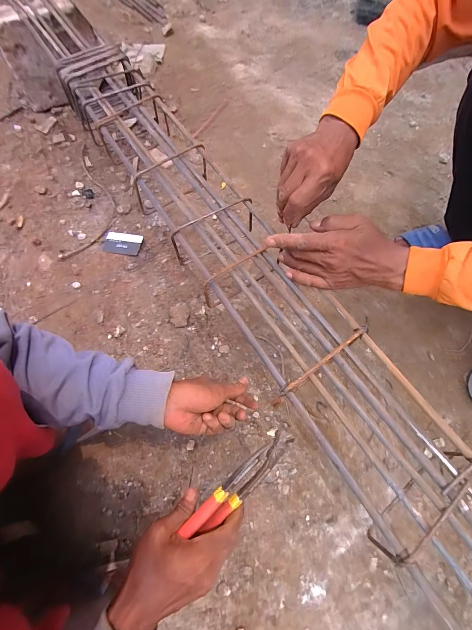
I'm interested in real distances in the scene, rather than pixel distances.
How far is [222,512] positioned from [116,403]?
0.183 metres

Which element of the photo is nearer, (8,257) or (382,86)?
(382,86)

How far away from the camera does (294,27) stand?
108.3cm

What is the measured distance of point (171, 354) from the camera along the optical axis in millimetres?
593

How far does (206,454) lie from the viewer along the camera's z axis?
1.697 feet

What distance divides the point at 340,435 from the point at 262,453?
0.235 meters

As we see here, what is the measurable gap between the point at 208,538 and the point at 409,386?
287mm

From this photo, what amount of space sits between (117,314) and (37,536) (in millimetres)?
390

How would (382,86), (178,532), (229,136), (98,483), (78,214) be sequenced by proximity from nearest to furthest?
(178,532)
(382,86)
(98,483)
(78,214)
(229,136)

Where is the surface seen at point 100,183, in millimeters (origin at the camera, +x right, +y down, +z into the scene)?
(-363, -351, 791)

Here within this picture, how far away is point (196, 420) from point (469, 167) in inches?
20.91

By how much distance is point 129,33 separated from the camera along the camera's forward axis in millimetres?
1202

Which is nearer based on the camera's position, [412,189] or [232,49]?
[412,189]

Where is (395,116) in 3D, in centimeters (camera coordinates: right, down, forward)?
(47.6, -59.1, 88.1)

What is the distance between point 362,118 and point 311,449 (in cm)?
51.1

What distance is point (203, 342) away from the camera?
603 mm

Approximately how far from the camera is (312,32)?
1.062 meters

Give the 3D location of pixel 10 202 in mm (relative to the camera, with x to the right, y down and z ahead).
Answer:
(-574, -287, 753)

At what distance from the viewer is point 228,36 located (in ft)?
3.673

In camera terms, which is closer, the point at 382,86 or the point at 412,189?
the point at 382,86

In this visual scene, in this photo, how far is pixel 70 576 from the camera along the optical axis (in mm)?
442

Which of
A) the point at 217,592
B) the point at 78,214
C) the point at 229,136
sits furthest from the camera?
the point at 229,136

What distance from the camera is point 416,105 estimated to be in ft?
2.949
